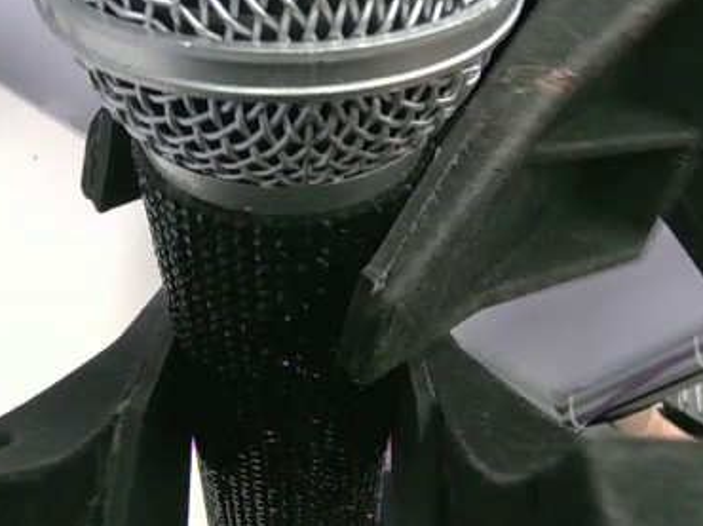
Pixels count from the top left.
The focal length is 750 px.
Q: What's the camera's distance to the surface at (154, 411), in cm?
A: The camera is 8.9 cm from the surface at (154, 411).
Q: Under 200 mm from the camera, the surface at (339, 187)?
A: Yes
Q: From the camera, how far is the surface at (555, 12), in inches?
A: About 3.7 in from the camera.
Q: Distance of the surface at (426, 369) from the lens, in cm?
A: Estimated at 10.0 cm.
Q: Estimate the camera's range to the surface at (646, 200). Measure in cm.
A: Estimated at 13.3 cm.
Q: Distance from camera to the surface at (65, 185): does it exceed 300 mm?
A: Yes
